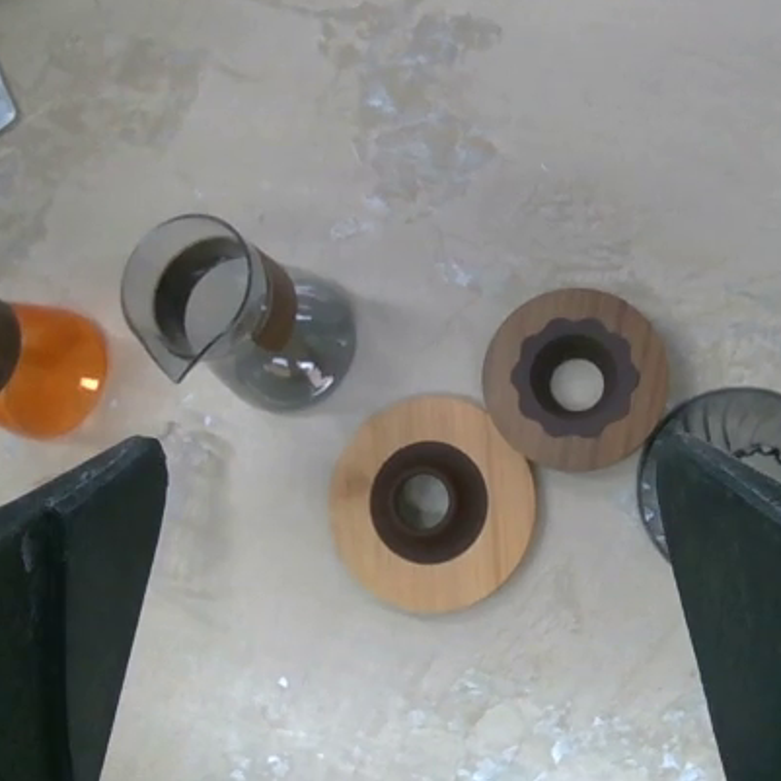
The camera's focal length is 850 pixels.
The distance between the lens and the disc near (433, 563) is 46.9 centimetres.
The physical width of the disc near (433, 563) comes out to 11.5 centimetres.
